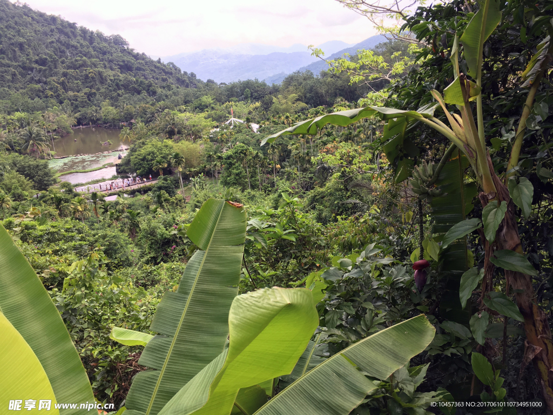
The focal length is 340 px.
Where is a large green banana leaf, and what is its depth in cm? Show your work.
Position in the image: (392, 131)
Edges: (266, 137), (453, 137)
Apparent span = 453 - 266 = 187 px
Actual span ≈ 136.3 cm
Depth = focal length × actual span / apparent span = 340 × 136.3 / 187 = 247.8 cm
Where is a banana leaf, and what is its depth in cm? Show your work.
Position in the image: (350, 119)
Edges: (261, 141), (437, 105)
Apparent span = √((437 - 261)² + (141 - 105)²) = 180 px
Actual span ≈ 118.7 cm
Depth = focal length × actual span / apparent span = 340 × 118.7 / 180 = 224.2 cm
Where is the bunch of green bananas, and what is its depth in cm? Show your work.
Position in the image: (424, 182)
Edges: (422, 161), (429, 202)
Apparent span = √((429 - 422)² + (202 - 161)²) = 42 px
Actual span ≈ 27.7 cm
Depth = focal length × actual span / apparent span = 340 × 27.7 / 42 = 224.2 cm
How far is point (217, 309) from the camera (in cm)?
209.8
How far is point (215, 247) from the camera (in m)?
2.338
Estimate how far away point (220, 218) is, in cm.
249.0
